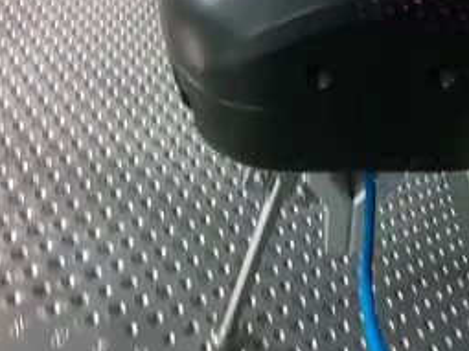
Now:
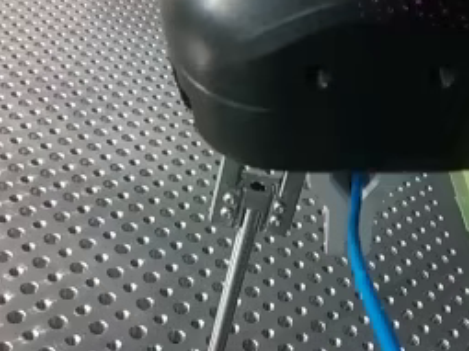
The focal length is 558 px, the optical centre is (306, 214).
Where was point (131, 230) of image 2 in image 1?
[165, 202]
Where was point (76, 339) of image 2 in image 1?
[108, 292]
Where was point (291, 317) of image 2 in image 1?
[304, 297]
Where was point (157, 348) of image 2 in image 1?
[179, 309]
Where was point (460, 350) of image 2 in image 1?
[462, 350]
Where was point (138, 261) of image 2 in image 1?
[170, 231]
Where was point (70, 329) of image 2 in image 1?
[104, 281]
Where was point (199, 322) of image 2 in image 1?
[220, 291]
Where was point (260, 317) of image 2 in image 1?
[275, 294]
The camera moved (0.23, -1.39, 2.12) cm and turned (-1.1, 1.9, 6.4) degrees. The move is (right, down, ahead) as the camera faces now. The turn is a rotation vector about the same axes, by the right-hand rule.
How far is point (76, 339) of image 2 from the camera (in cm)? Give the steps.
In image 1: (108, 292)
Lens distortion: small
Without the rotation = (108, 292) rotated by (1.1, -1.9, -6.4) degrees = (97, 305)
Disparity in y = 305 - 339 = -34 px
Pixels from centre = 305 - 214 = 91 px
Depth = (focal length * move down - pixels from centre * move ahead) / disparity = (558 * (-1.39) - 91 * 2.12) / (-34) = (-775.62 - 192.92) / (-34) = -968.54 / (-34) = 28.5 cm
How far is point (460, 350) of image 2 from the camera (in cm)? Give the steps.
In image 1: (462, 350)
Lens distortion: small
Without the rotation = (462, 350) rotated by (1.1, -1.9, -6.4) degrees = (455, 321)
Disparity in y = 321 - 350 = -29 px
Pixels from centre = 321 - 214 = 107 px
Depth = (focal length * move down - pixels from centre * move ahead) / disparity = (558 * (-1.39) - 107 * 2.12) / (-29) = (-775.62 - 226.84) / (-29) = -1002.46 / (-29) = 34.6 cm
